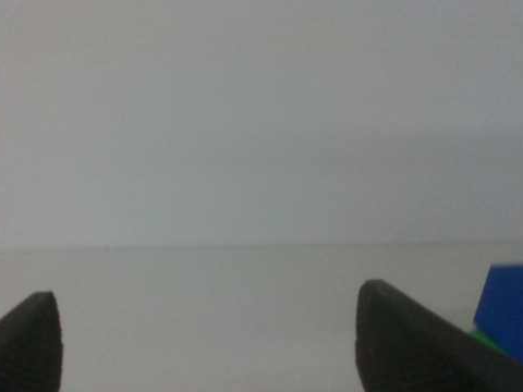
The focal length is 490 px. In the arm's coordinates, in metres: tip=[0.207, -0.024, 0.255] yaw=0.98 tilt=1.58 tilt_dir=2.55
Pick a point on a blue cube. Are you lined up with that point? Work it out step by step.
Blue cube: at (513, 326)
Spot straight below the gripper: below the picture
Gap right in the picture ~ 0.195 m
Gap up in the picture ~ 0.153 m
Picture right, in the arm's axes = (cos(yaw), sin(yaw)) = (cos(0.98), sin(0.98)) = (0.557, 0.830)
Picture up, in the arm's axes = (-sin(yaw), cos(yaw)) = (-0.830, 0.557)
Move = gap right * picture right + gap up * picture up = 0.195 * (0.557, 0.830) + 0.153 * (-0.830, 0.557) = (-0.018, 0.247) m
New position = tip + move = (0.207, -0.024) + (-0.018, 0.247) = (0.189, 0.223) m
Distance to move = sqrt((-0.018)**2 + 0.247**2) = 0.248 m
Lined up (within 0.02 m)? 0.248 >= 0.02, so no
